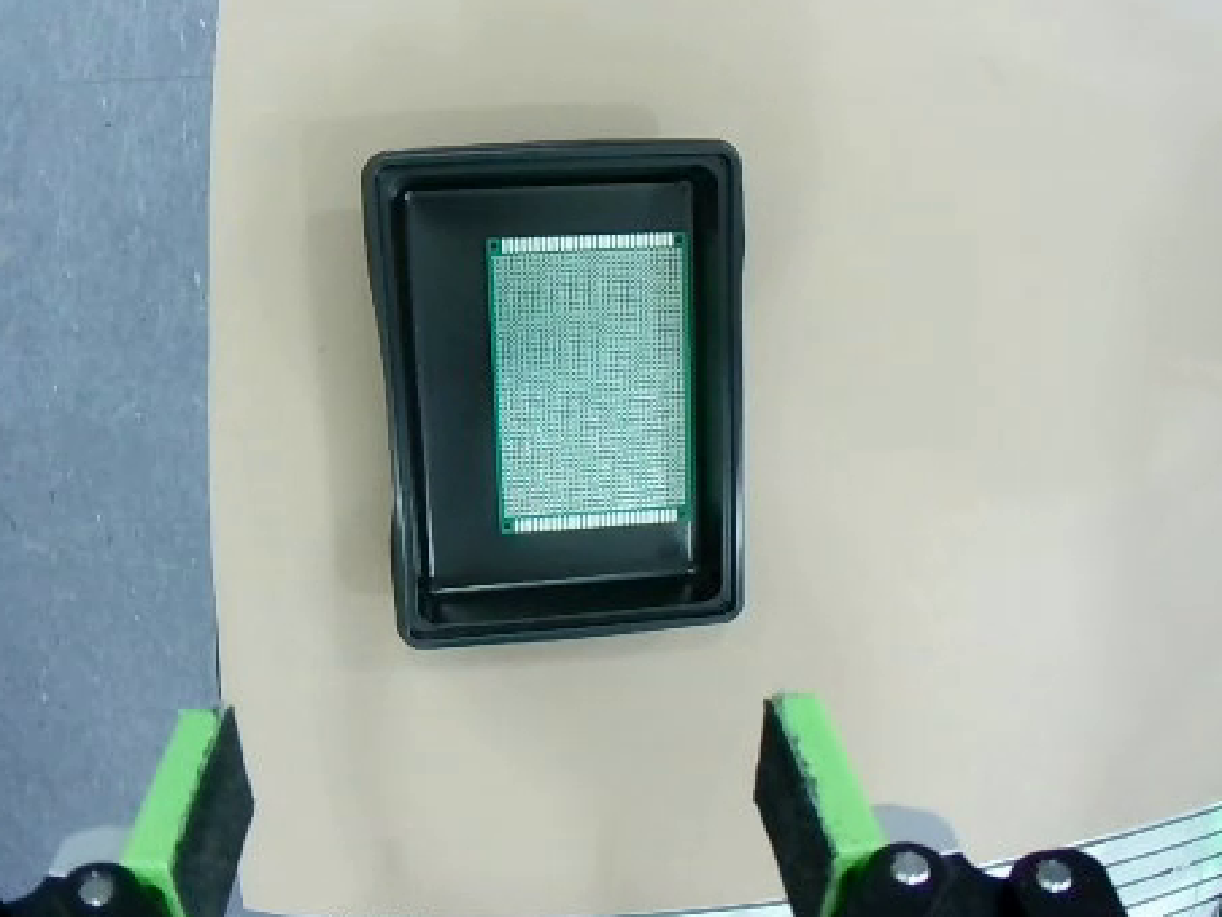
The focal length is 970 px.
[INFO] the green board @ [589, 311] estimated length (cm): 12
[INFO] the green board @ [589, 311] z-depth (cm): 38
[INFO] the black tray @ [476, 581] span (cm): 19
